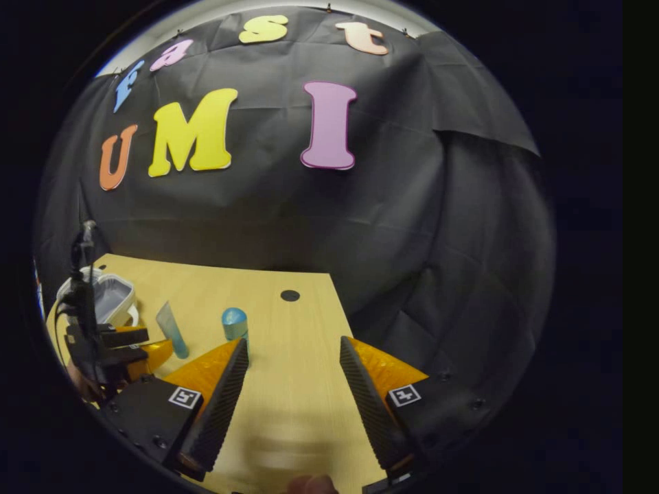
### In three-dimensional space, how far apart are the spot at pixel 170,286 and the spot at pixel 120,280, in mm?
~177 mm

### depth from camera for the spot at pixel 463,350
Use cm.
~64.3 cm

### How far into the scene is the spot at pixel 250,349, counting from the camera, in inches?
~15.1 in

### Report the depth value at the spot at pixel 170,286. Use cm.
~51.3 cm

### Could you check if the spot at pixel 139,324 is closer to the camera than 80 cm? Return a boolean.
True

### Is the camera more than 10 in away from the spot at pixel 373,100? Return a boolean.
True

